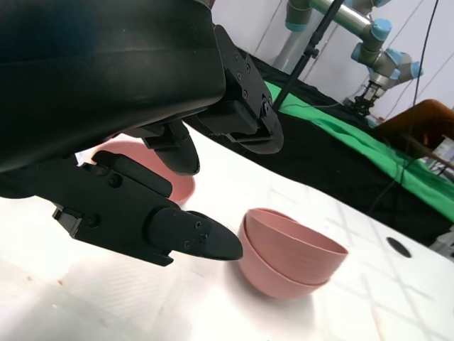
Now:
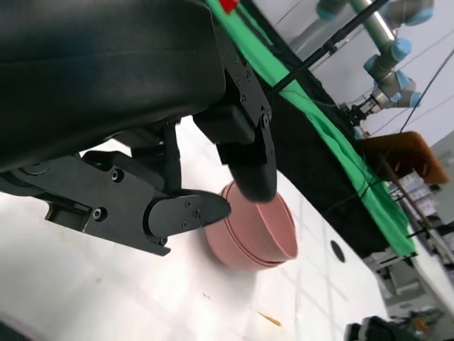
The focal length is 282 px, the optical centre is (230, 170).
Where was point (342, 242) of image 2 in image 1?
[399, 236]
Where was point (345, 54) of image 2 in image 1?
[328, 54]
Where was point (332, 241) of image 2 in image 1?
[388, 238]
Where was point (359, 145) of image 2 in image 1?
[377, 132]
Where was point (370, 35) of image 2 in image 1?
[346, 27]
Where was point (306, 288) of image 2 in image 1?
[380, 299]
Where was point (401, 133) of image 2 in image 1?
[416, 106]
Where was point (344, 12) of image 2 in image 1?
[313, 18]
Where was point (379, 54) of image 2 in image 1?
[361, 41]
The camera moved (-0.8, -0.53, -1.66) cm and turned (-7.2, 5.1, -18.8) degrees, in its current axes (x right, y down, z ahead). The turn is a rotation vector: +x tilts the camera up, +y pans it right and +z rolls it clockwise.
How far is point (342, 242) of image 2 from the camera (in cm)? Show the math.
In image 1: (399, 236)
Lens distortion: small
With the camera's turn undone = (399, 236) rotated by (7.2, -5.1, 18.8) degrees = (340, 241)
Parallax in x = 340 − 342 = -2 px, too small to triangulate
Estimated depth ≈ 74.9 cm
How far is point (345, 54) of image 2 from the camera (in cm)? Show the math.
In image 1: (328, 54)
Lens distortion: small
With the camera's turn undone = (328, 54) rotated by (7.2, -5.1, 18.8) degrees = (344, 51)
Parallax in y = 51 − 54 = -3 px, too small to triangulate
Estimated depth ≈ 193.1 cm
